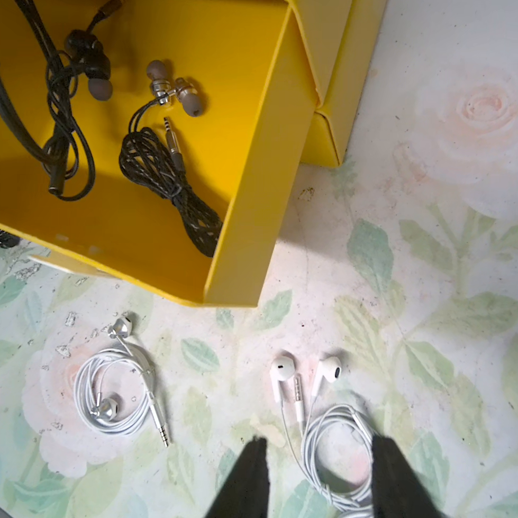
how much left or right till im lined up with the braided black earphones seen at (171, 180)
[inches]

3.1 left

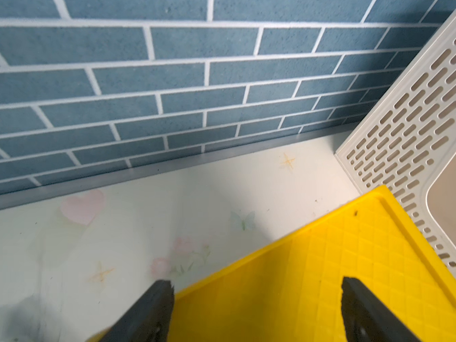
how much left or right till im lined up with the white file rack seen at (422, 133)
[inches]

9.3 right

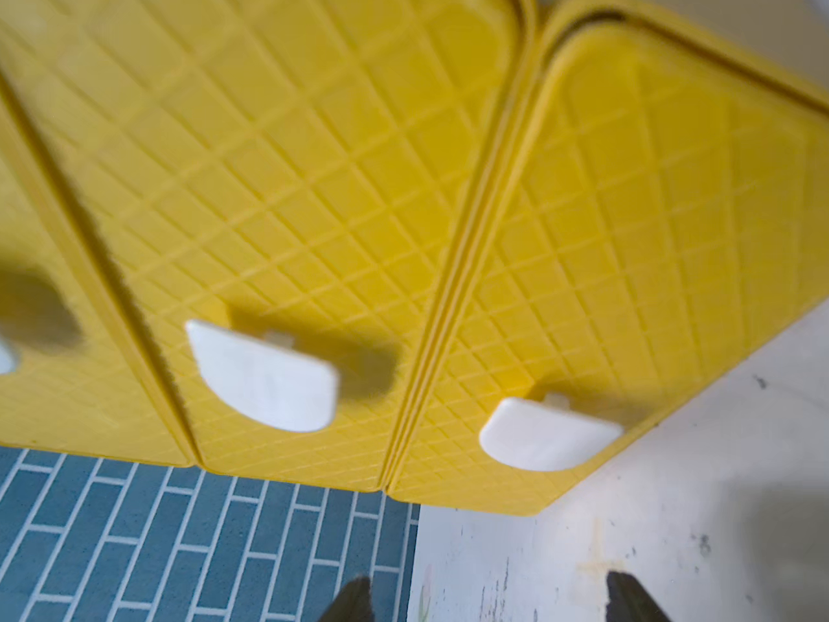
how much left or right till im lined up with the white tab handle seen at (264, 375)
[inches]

2.0 left

